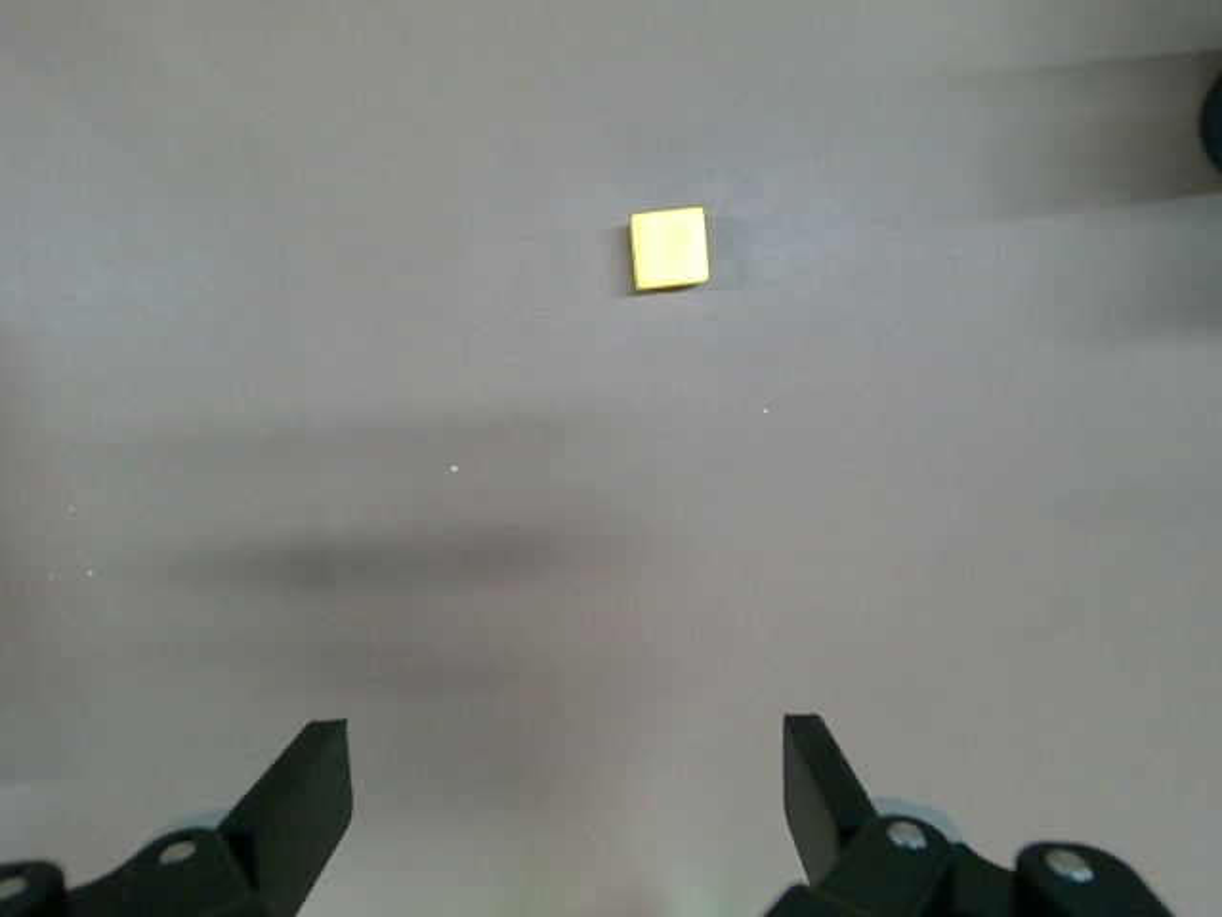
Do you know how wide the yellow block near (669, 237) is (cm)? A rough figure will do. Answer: Something like 5 cm.
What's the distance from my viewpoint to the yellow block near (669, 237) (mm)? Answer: I'd estimate 500 mm.
